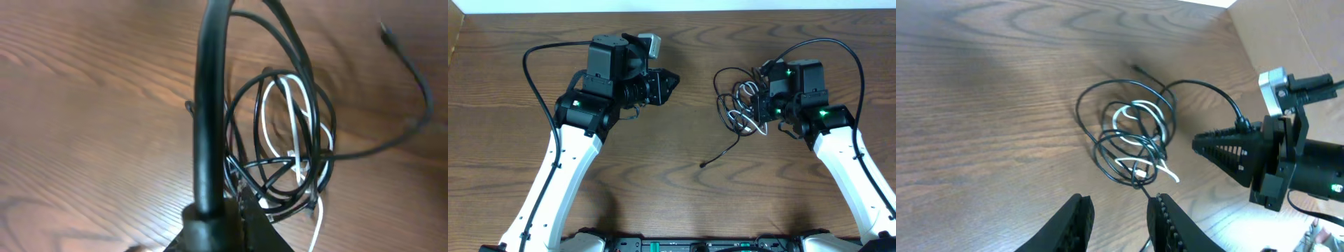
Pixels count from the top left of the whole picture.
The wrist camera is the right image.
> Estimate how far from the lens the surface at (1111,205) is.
39.1 centimetres
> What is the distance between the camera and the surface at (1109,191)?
39.5 centimetres
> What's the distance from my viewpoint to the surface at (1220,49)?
74.5 centimetres
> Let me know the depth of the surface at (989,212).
29.8 centimetres
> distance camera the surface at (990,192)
30.5 centimetres
